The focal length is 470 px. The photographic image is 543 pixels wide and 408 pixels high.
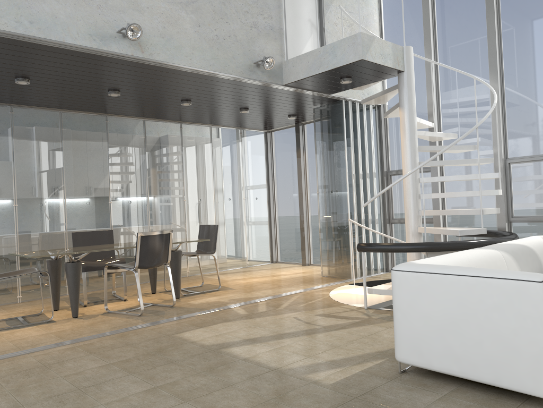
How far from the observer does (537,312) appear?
2.40 m

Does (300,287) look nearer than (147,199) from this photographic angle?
Yes

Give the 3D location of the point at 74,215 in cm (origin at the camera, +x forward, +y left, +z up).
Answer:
(695, 291, -17)

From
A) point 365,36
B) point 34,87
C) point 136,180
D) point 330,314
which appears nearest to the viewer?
point 330,314

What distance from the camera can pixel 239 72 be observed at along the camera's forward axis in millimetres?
5594

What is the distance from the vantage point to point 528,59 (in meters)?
6.01

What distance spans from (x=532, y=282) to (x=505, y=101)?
456cm

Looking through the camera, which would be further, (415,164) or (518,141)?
(518,141)

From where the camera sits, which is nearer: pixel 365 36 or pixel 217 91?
pixel 365 36

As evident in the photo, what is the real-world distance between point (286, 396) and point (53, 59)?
12.8 ft

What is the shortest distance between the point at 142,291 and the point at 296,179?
372 cm

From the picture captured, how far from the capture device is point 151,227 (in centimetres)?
780

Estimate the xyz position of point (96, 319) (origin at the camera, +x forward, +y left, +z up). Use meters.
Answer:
(5.13, 1.91, -1.26)

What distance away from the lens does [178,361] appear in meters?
3.54

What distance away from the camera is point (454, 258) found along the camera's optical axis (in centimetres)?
334

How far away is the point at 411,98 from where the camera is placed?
18.8 feet

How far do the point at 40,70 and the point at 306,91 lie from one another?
325 centimetres

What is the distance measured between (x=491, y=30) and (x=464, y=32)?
448 mm

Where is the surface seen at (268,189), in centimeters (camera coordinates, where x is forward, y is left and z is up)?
(960, 7, 30)

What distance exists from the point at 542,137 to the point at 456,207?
1442 millimetres

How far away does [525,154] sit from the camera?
6070mm

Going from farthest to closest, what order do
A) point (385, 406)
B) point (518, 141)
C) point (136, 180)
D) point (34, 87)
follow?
point (136, 180) > point (518, 141) > point (34, 87) > point (385, 406)

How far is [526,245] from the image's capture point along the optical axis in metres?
4.17
